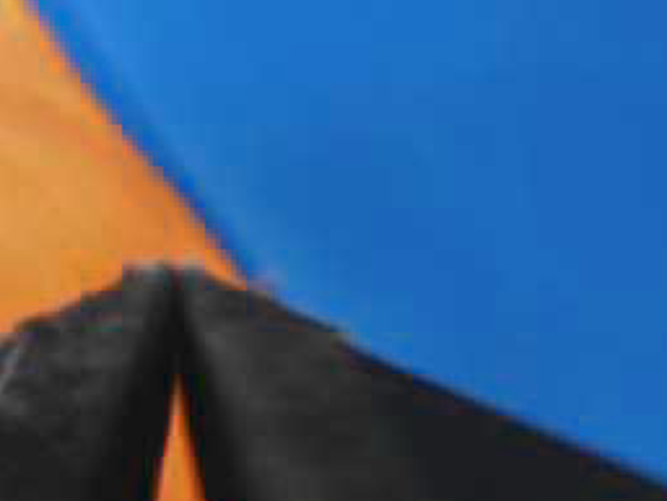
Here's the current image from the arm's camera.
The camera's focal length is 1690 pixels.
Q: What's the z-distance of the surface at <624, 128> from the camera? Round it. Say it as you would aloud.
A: forty centimetres
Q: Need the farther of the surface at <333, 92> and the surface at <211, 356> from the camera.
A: the surface at <333, 92>
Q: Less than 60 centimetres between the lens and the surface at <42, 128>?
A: yes
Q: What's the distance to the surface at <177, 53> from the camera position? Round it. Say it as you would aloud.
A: forty-one centimetres
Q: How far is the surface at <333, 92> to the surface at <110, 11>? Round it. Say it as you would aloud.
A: six centimetres
